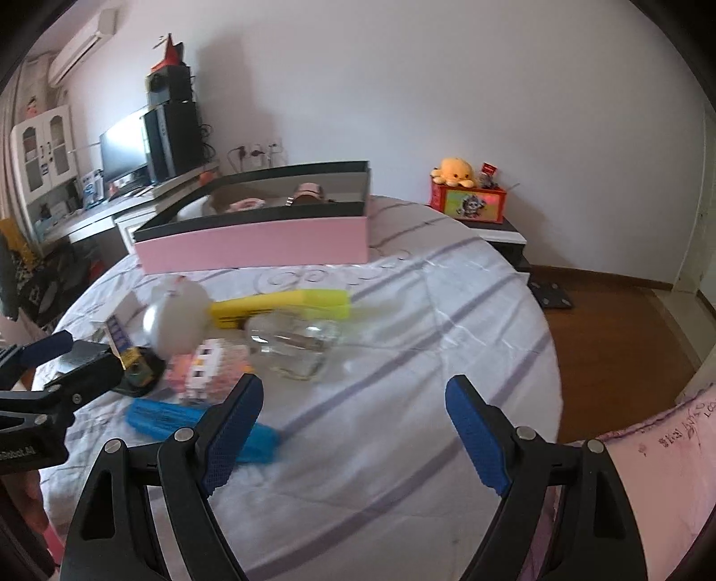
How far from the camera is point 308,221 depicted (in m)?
0.230

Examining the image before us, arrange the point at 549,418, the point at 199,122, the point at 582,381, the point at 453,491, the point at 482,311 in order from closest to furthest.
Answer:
the point at 453,491 → the point at 549,418 → the point at 482,311 → the point at 582,381 → the point at 199,122

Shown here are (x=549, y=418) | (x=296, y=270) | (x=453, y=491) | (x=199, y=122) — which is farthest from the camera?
(x=199, y=122)

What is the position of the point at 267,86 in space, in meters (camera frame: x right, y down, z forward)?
(-0.404, -1.047, 0.958)

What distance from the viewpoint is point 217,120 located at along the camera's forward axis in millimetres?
1057

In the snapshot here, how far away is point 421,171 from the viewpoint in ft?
3.911

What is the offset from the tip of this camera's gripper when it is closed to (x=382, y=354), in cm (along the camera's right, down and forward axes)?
(1.7, -0.8, 3.4)

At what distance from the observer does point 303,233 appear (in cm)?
23.8

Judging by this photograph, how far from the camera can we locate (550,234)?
1283mm

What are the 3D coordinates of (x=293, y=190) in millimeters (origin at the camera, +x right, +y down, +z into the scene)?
(-99, -196, 430)

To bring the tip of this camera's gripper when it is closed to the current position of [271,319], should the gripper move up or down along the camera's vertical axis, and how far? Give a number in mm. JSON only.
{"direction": "up", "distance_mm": 28}

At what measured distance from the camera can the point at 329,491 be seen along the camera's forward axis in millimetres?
101

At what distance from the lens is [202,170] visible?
108.1 cm

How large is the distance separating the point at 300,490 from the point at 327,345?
0.082m

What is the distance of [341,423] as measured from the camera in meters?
0.129

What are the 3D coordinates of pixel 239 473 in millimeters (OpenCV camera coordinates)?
(-54, 80, 107)

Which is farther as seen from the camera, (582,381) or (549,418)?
(582,381)

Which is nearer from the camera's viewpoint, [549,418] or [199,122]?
[549,418]

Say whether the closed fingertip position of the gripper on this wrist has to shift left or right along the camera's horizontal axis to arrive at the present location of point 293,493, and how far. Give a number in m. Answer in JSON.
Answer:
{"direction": "left", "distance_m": 0.027}

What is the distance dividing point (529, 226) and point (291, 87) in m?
1.439

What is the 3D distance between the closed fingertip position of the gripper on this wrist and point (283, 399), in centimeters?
4.3

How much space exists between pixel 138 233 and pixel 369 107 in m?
1.174

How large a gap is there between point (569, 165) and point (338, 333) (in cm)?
165.7

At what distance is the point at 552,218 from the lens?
4.008 ft

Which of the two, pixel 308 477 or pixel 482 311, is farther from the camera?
pixel 482 311

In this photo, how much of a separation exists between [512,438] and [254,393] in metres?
0.094

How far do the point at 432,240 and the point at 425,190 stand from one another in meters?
1.129
